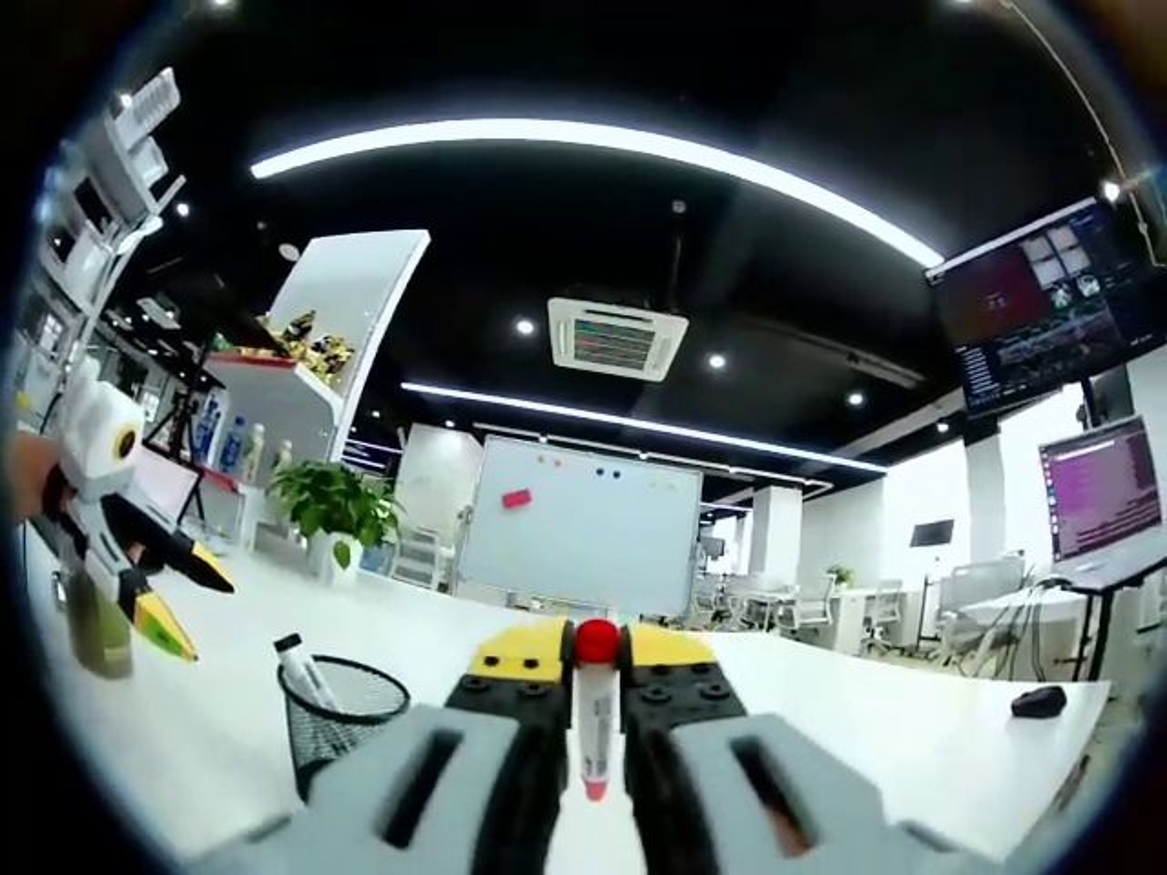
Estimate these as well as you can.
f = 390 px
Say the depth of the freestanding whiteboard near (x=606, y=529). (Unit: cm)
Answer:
142.8 centimeters
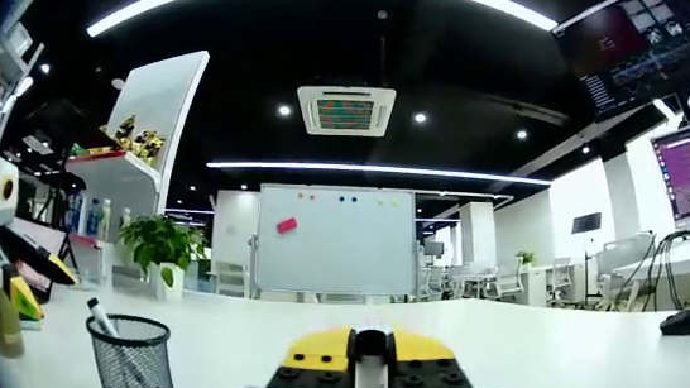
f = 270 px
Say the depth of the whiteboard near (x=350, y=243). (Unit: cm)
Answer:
142.4 centimeters
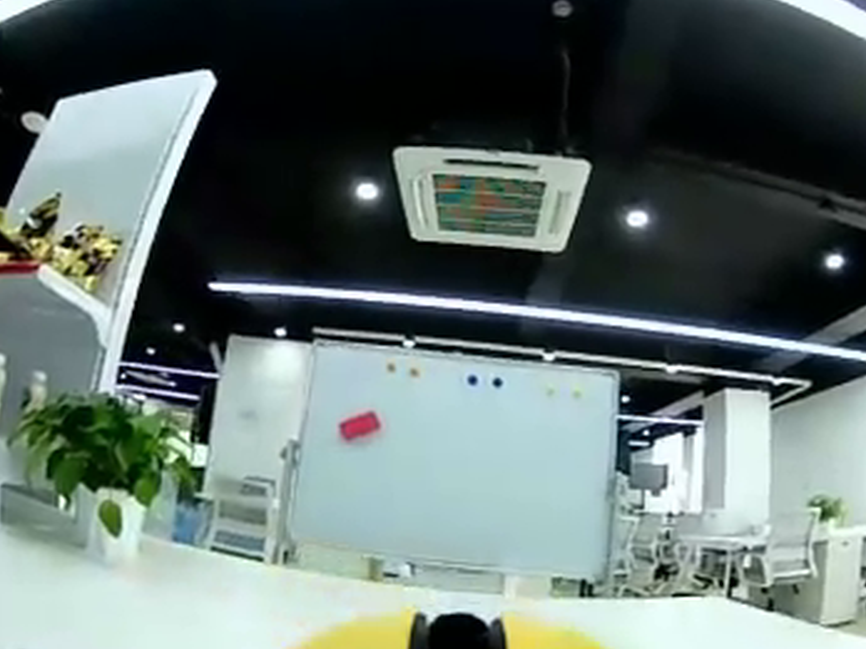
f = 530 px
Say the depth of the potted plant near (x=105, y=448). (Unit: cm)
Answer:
74.8 centimeters
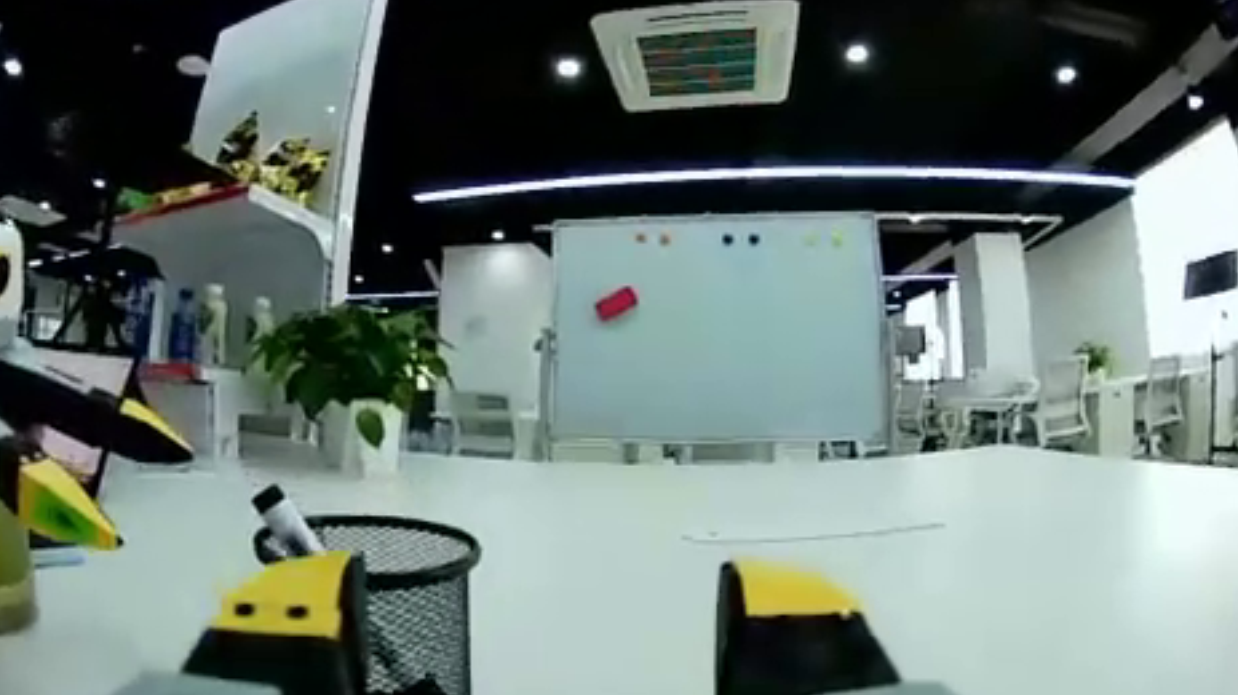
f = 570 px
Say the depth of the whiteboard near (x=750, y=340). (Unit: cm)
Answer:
135.4 centimeters
